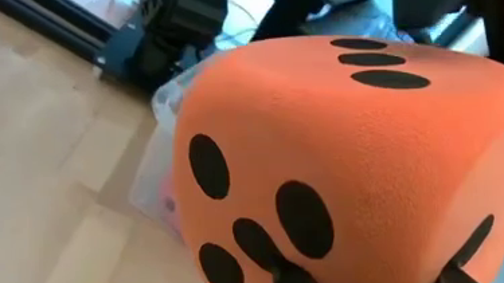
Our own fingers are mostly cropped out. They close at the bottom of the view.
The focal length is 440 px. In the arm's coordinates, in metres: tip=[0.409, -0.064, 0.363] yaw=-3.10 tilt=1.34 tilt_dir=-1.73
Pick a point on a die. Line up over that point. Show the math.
Die: pixel (352, 188)
Where the gripper would land: (356, 281)
Gap right in the image ≈ -0.022 m
Gap up in the image ≈ -0.004 m
Image right, in the arm's axes = (cos(yaw), sin(yaw)) = (cos(-3.10), sin(-3.10)) = (-0.999, -0.042)
Image up, in the arm's axes = (-sin(yaw), cos(yaw)) = (0.042, -0.999)
Move = gap right × image right + gap up × image up = -0.022 × (-0.999, -0.042) + (-0.004) × (0.042, -0.999) = (0.022, 0.005) m
New position = tip + move = (0.409, -0.064) + (0.022, 0.005) = (0.431, -0.059) m
Distance to move = √(0.022² + 0.005²) = 0.023 m
Lined up to begin with (within 0.02 m)? 0.023 ≥ 0.02, so no
